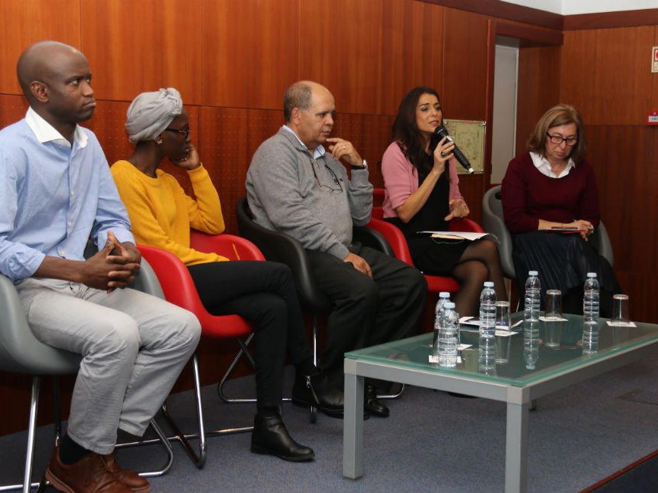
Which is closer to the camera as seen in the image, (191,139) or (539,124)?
(191,139)

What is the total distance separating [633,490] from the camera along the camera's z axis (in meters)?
2.70

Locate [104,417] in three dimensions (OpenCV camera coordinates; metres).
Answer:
(-0.68, 0.52, 2.49)

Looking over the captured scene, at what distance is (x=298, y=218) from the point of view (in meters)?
3.58

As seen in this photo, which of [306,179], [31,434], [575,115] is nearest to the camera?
[31,434]

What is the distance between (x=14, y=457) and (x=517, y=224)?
2.69 metres

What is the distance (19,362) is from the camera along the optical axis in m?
2.41

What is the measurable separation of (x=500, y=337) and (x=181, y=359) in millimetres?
1159

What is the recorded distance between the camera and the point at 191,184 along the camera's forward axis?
3765mm

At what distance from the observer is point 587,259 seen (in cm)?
421

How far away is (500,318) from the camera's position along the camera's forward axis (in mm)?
3198

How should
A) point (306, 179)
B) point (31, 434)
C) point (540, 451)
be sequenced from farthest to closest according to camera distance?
point (306, 179), point (540, 451), point (31, 434)

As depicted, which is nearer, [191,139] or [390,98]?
[191,139]

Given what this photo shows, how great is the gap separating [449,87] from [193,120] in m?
1.98

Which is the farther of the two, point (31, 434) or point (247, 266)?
point (247, 266)

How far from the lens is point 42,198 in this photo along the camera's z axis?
8.64 ft

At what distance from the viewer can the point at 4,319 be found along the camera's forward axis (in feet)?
7.86

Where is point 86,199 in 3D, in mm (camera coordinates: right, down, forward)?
(-835, -163, 2832)

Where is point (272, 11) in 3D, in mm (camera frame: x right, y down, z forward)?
(-284, -1171, 4091)

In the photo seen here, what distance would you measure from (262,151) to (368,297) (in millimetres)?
830

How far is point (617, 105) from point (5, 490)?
177 inches

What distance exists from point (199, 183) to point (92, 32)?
29.8 inches

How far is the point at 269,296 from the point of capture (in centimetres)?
312
